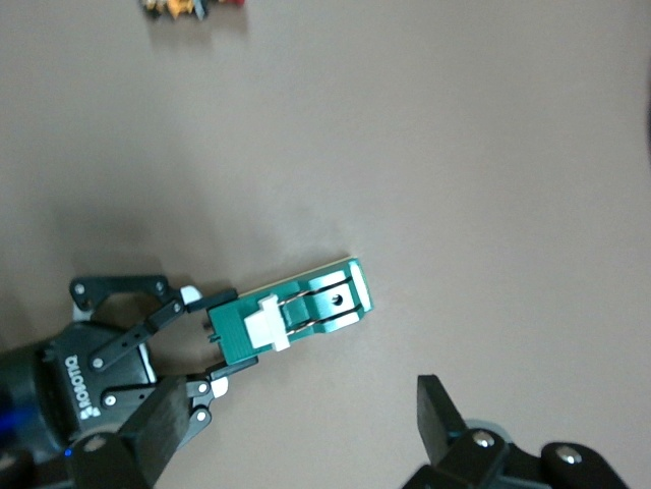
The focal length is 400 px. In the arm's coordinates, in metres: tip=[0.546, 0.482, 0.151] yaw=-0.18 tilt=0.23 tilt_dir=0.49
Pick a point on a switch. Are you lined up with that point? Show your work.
Switch: pixel (290, 314)
Where the gripper would land: (282, 334)
Offset right in the image ≈ 0.008 m
Offset up in the image ≈ 0.013 m
Image right, in the arm's axes = (cos(yaw), sin(yaw)) = (cos(-0.18), sin(-0.18)) = (0.984, -0.179)
Image up, in the arm's axes = (-sin(yaw), cos(yaw)) = (0.179, 0.984)
Move = offset right × image right + offset up × image up = 0.008 × (0.984, -0.179) + 0.013 × (0.179, 0.984) = (0.010, 0.011) m
Goal = tip + move = (0.546, 0.482) + (0.010, 0.011) = (0.556, 0.493) m
Length of the move = √(0.010² + 0.011²) = 0.015 m
Lined up (within 0.02 m)? 0.015 < 0.02, so yes
